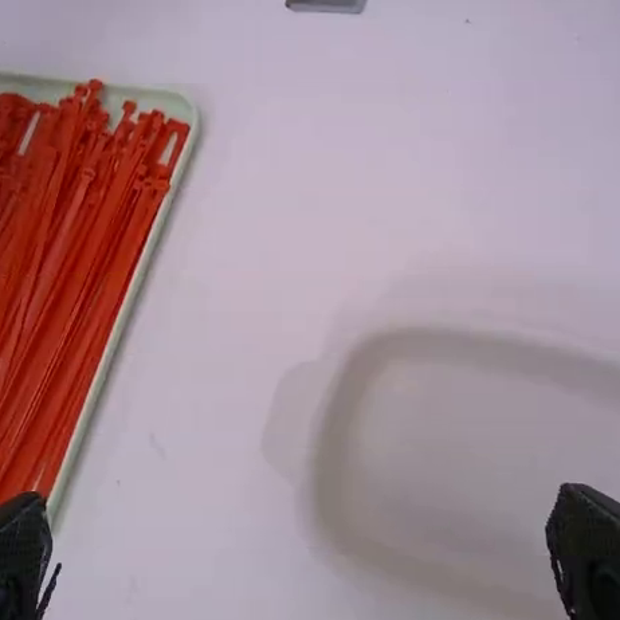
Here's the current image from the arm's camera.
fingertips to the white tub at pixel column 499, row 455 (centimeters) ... 23
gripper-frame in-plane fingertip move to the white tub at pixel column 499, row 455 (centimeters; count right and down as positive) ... [11, 12]
